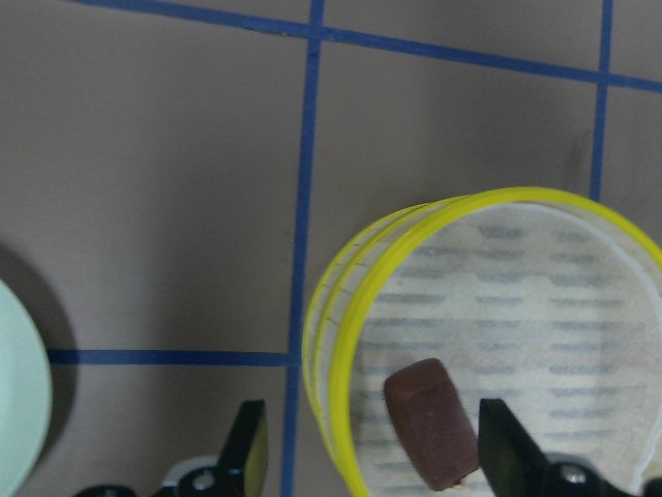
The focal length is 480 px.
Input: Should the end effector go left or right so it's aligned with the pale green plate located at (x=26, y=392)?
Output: Left!
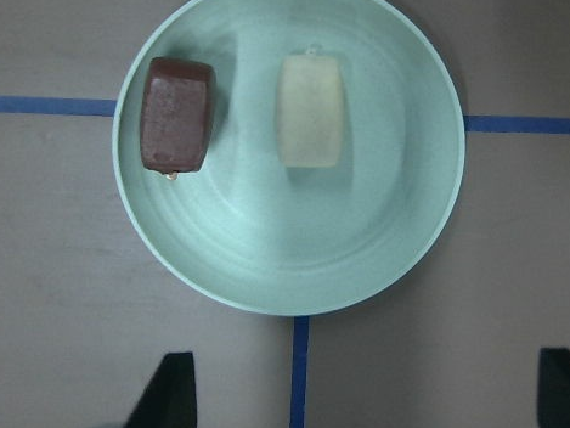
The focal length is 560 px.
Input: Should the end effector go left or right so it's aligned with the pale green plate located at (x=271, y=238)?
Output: Left!
